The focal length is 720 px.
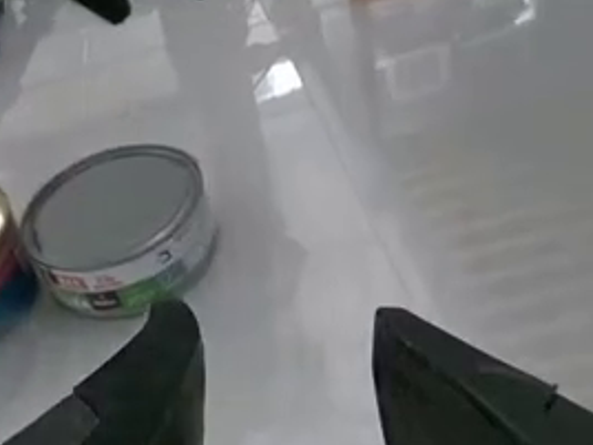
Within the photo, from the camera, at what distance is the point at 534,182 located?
1.086 ft

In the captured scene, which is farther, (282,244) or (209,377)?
(282,244)

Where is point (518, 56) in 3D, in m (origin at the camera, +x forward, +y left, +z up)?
(0.413, -0.123, 0.093)

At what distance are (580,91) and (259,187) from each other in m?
0.171

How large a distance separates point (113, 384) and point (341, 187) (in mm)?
281

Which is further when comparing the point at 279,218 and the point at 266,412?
the point at 279,218

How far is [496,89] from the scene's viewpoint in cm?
39.1

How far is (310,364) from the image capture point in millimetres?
272

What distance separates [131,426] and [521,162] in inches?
12.01

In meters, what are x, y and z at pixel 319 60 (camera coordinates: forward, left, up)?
(0.448, -0.014, 0.101)

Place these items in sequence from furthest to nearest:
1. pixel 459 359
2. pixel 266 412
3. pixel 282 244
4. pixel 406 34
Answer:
pixel 406 34 → pixel 282 244 → pixel 266 412 → pixel 459 359

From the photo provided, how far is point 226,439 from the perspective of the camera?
253 mm

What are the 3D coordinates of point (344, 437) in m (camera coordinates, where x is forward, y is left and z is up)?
(0.247, -0.016, -0.073)

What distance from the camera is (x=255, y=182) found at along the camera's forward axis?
1.198 feet

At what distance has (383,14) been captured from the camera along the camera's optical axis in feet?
1.586

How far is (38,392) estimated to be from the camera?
28.1cm

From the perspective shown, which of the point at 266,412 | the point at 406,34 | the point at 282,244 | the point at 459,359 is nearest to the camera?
the point at 459,359

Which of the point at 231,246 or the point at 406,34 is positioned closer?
the point at 231,246

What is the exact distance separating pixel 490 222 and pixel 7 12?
49.6cm

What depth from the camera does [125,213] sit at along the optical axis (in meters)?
0.311

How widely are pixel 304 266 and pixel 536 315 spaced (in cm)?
9.5

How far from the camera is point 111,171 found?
0.338 m

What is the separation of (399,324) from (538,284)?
0.203 m
